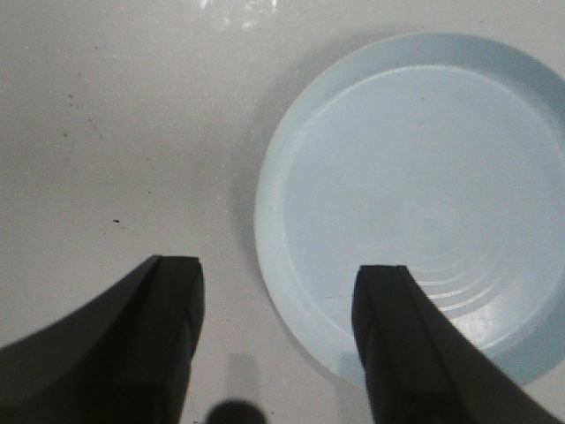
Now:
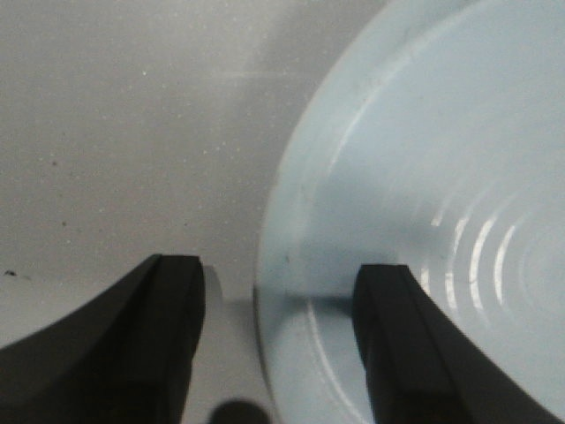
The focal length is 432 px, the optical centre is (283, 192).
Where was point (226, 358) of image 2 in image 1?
[240, 276]
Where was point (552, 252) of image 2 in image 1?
[418, 209]
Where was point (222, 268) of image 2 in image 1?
[238, 222]
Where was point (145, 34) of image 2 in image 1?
[202, 98]
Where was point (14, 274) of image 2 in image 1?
[122, 226]
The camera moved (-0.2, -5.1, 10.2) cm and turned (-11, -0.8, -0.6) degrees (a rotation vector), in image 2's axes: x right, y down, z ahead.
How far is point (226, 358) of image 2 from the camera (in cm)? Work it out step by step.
Same point in image 1: (240, 276)
Lens distortion: small
Corrected for the turn = (240, 276) rotated by (11, 0.8, 0.6) degrees = (246, 192)
Disparity in y = 192 - 358 = -166 px
Pixels from centre = 192 - 192 = 0 px
Depth = (focal length * move down - pixels from centre * move ahead) / disparity = (432 * (-5.1) - 0 * 10.2) / (-166) = (-2203.2 - 0) / (-166) = -2203.2 / (-166) = 13.3 cm
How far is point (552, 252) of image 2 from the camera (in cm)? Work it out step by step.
Same point in image 1: (418, 209)
Lens distortion: small
Corrected for the turn = (418, 209) rotated by (11, 0.8, 0.6) degrees = (426, 127)
Disparity in x = 426 - 552 = -126 px
Pixels from centre = 426 - 283 = 143 px
Depth = (focal length * move right - pixels from centre * move ahead) / disparity = (432 * (-0.2) - 143 * 10.2) / (-126) = (-86.4 - 1458.6) / (-126) = -1545 / (-126) = 12.3 cm
